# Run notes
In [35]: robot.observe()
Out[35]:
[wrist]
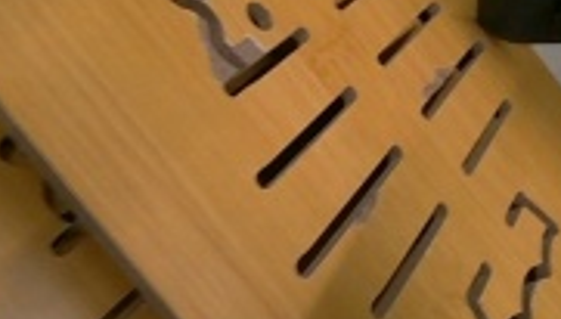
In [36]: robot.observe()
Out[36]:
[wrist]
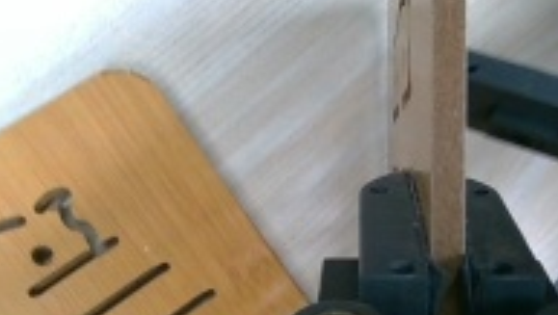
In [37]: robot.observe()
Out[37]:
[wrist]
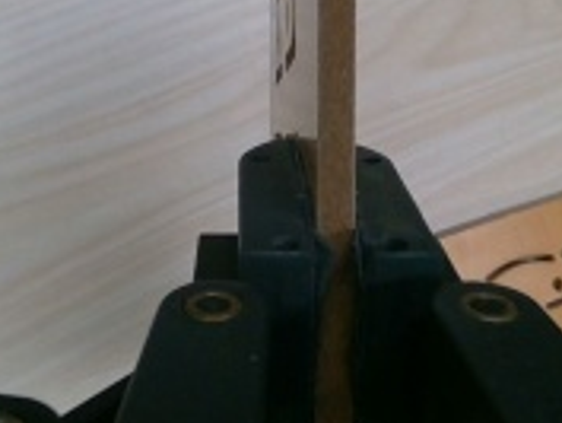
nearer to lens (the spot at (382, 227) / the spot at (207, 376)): the spot at (207, 376)
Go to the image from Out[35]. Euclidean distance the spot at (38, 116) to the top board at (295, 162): 47 millimeters
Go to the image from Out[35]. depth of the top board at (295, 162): 121 millimeters
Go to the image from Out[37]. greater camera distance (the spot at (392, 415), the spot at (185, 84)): the spot at (185, 84)
